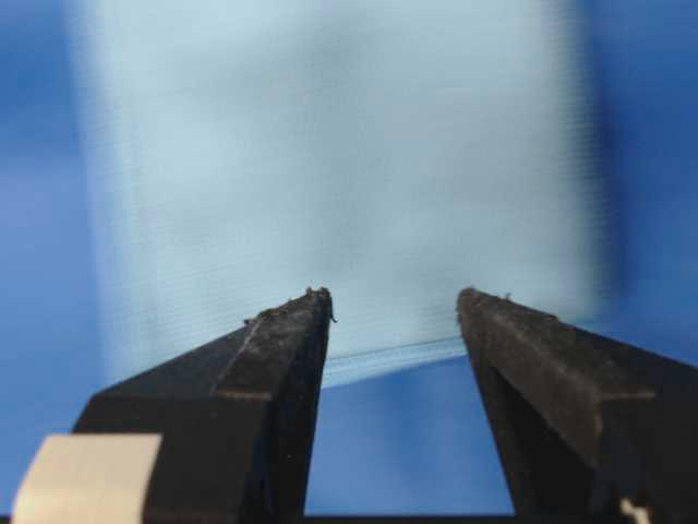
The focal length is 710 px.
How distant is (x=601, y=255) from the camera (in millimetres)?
186

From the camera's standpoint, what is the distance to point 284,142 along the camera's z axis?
200mm

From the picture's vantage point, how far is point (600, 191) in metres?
0.185

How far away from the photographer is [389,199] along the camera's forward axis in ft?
0.638

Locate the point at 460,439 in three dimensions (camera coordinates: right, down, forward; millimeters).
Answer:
(33, 47, 199)

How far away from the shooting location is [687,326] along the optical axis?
0.605 feet

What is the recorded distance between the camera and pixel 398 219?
0.637 feet

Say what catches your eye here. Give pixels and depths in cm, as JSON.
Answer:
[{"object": "towel", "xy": [350, 164], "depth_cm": 19.6}]

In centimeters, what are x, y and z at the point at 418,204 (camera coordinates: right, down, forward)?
(2.0, -1.8, 19.3)

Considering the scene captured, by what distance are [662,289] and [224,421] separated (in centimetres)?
14.3

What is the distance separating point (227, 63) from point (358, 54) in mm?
38

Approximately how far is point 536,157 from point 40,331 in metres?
0.161

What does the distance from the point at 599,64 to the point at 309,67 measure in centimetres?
7.7

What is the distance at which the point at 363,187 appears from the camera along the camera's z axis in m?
0.196

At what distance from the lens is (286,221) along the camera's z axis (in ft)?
0.661
